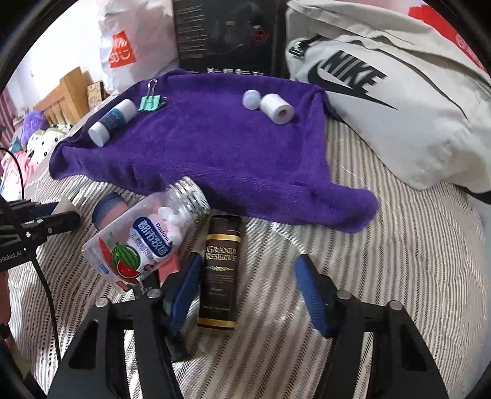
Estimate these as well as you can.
Question: From the camera's view, which way should the roll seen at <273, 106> be slid if it is meant to get closer to the small bottle seen at <135, 244> sideways: left or right?
Answer: left

Question: To pass between the brown Grand Reserve lighter and the small bottle seen at <135, 244> without going around either, which side of the small bottle seen at <135, 244> should the fingers skim past, left or right?
Answer: right

Question: If you ran a tape measure from the lens to each object, which of the small bottle seen at <135, 244> or the roll would give the larger reading?
Answer: the roll

